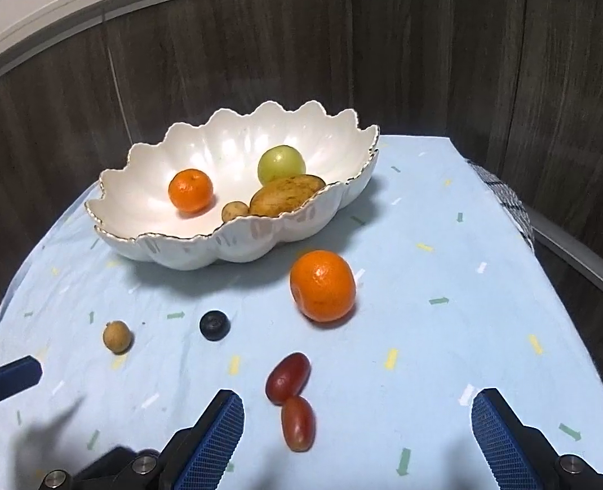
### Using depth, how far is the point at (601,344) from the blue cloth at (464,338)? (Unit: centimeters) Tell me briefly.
Looks like 30.8 cm.

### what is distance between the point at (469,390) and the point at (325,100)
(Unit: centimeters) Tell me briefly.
Somewhere around 63.0 cm.

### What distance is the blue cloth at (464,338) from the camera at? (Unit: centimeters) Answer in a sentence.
The depth is 19.1 cm.

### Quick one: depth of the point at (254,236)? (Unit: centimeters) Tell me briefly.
Roughly 22.5 cm.

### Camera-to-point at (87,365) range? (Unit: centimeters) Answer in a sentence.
It's roughly 21.8 cm from the lens.

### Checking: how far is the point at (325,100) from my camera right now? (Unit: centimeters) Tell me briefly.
About 66.7 cm.

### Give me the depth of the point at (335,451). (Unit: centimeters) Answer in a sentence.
I'd say 15.1 cm.

